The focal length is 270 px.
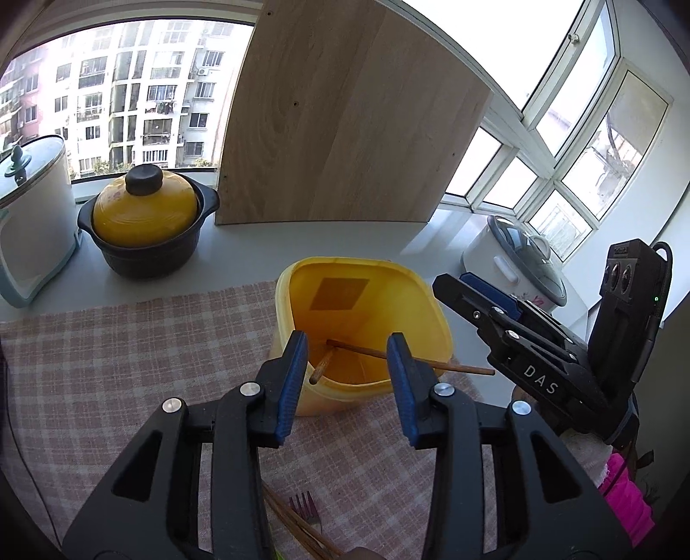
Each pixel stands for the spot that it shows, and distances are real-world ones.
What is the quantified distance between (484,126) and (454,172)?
0.257m

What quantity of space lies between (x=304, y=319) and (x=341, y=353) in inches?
3.25

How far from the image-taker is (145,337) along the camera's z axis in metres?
0.228

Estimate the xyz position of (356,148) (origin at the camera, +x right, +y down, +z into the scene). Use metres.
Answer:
(0.017, -0.215, 0.426)

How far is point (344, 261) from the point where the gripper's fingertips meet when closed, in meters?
0.112

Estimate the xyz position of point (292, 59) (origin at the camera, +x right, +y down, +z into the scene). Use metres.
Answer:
(-0.071, -0.282, 0.263)

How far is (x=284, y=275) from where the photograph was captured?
194 millimetres

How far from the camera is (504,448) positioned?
5.6 centimetres

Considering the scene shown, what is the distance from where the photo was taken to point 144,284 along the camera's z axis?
0.267 metres

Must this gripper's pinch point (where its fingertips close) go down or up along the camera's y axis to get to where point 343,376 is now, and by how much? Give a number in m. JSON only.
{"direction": "down", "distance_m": 0.092}

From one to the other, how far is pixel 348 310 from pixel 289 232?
0.717 ft

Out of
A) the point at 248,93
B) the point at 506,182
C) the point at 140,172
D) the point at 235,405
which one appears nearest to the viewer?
the point at 235,405

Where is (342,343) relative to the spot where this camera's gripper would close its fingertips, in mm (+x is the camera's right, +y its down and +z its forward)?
(-4, 53, 190)

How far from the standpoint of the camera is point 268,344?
296 mm

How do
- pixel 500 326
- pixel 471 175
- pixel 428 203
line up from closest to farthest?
pixel 500 326 < pixel 428 203 < pixel 471 175

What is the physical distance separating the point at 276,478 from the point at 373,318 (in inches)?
8.14

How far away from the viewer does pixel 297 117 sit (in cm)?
33.4

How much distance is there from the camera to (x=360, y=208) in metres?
0.540

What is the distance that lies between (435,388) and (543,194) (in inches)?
69.97

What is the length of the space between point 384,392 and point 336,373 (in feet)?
0.495

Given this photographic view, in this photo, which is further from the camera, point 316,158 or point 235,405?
point 316,158

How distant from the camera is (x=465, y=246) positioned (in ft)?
2.368

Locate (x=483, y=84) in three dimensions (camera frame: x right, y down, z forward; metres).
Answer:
(0.317, -0.435, 0.438)

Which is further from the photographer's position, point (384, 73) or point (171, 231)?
point (384, 73)

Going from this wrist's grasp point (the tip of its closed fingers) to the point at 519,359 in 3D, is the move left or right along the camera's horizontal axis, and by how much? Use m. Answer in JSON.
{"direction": "right", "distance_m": 0.087}

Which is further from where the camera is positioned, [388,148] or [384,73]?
[388,148]

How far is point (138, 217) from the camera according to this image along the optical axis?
0.725 feet
